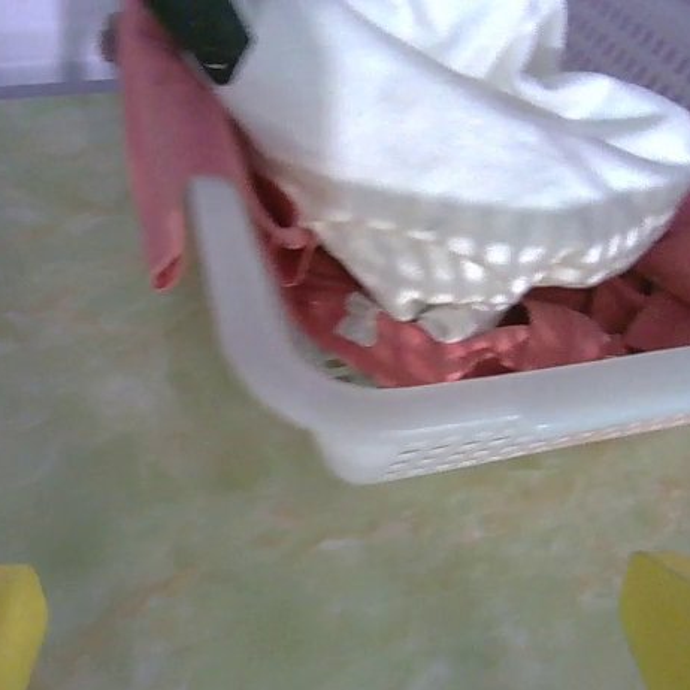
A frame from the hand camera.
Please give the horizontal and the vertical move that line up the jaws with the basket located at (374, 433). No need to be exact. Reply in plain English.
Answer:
10mm to the right and 4mm up in the end effector's frame.
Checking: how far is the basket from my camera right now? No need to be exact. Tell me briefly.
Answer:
Looks like 127mm.
